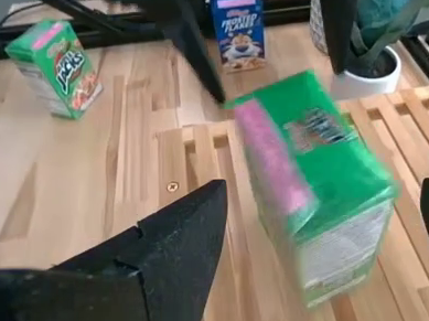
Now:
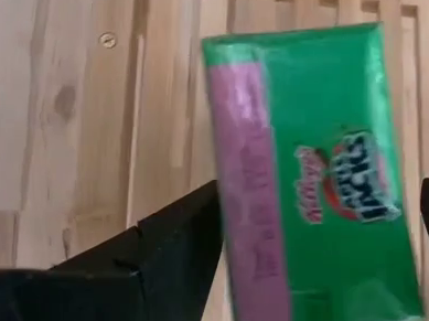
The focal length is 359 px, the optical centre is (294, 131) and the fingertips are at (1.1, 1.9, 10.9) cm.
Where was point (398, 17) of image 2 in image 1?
[369, 121]
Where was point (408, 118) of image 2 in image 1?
[402, 171]
